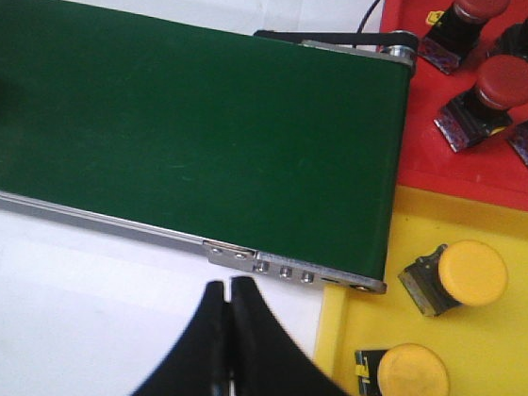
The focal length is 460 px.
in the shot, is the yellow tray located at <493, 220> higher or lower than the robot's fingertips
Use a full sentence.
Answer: In the shot, the yellow tray located at <493, 220> appears higher than the robot's fingertips.
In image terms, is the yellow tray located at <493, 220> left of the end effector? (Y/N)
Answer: N
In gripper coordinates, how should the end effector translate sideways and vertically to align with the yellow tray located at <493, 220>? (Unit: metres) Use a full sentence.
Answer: In the gripper frame, pointing the fingers straight at the yellow tray located at <493, 220> calls for a shift of 0.188 m right and 0.069 m down.
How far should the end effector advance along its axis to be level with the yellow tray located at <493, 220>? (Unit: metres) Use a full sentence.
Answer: The yellow tray located at <493, 220> lies ahead of the gripper tips, along the gripper axis, by 0.212 m.
